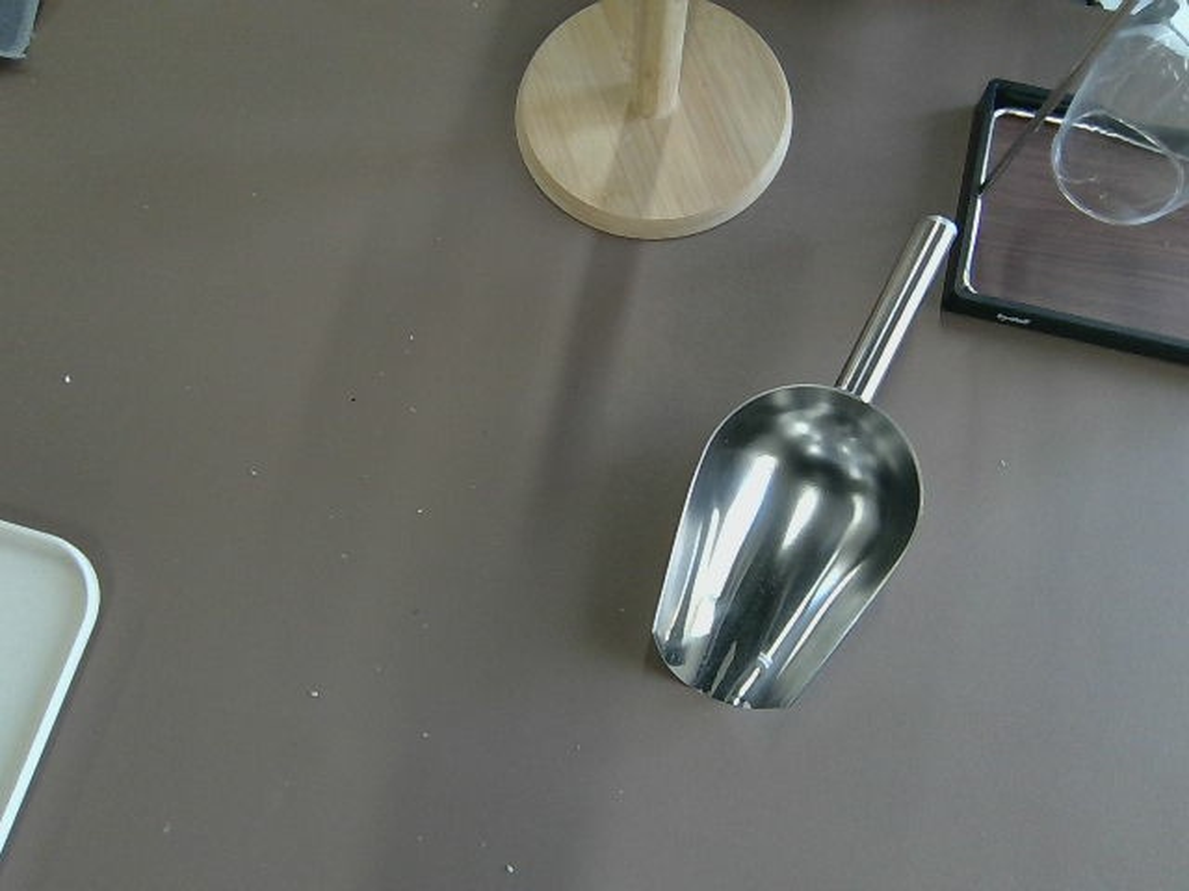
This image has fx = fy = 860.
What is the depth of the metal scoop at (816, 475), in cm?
38.5
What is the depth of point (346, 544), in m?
0.415
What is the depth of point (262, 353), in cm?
44.2
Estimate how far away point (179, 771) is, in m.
0.387
